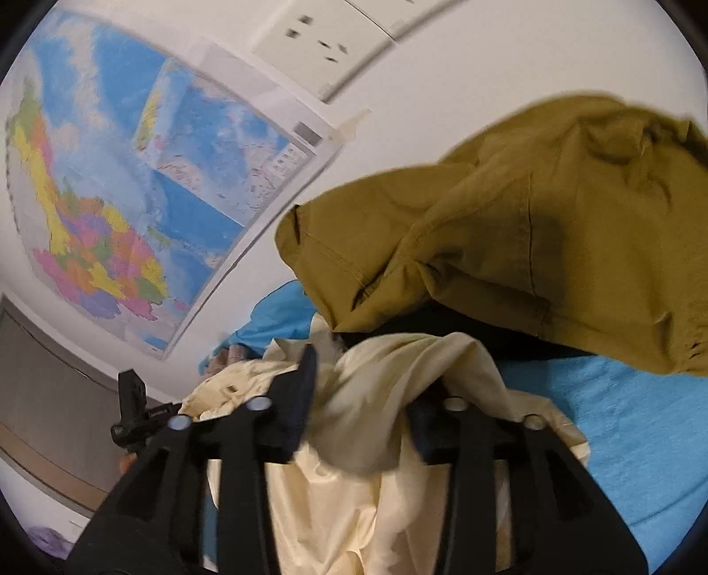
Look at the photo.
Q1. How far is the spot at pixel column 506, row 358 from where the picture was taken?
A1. 0.163 m

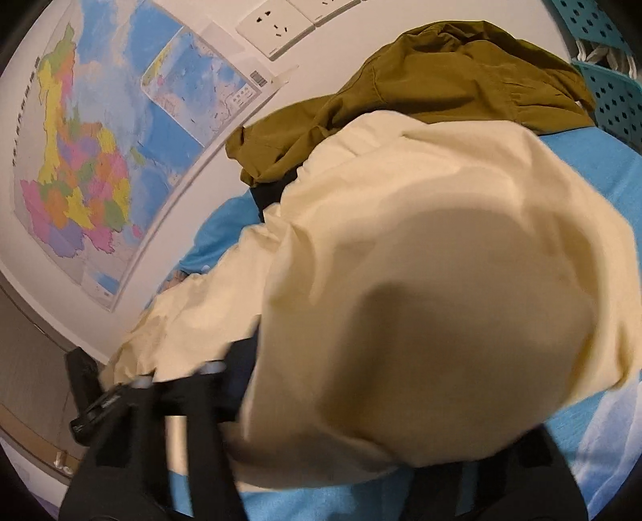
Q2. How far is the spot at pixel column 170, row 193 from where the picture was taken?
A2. 0.397 m

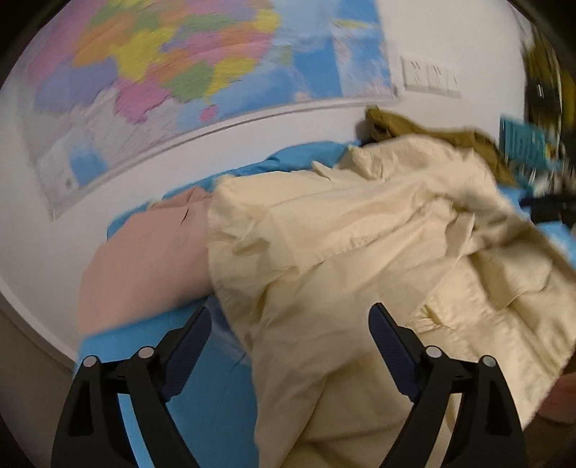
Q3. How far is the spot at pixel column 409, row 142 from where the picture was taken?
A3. 0.339 m

